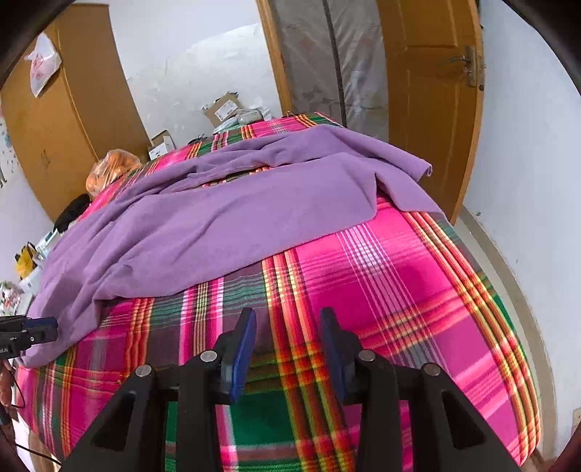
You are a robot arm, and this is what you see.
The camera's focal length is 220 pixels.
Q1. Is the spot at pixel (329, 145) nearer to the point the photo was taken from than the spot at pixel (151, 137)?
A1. Yep

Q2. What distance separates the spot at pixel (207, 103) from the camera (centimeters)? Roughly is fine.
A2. 112 cm

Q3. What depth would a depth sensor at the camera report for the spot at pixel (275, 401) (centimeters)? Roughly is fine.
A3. 11 cm

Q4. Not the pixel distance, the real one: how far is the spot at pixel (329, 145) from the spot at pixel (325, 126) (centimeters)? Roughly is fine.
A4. 3 cm

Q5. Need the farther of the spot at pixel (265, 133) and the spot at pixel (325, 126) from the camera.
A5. The spot at pixel (265, 133)

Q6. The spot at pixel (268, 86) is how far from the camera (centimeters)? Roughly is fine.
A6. 108 cm

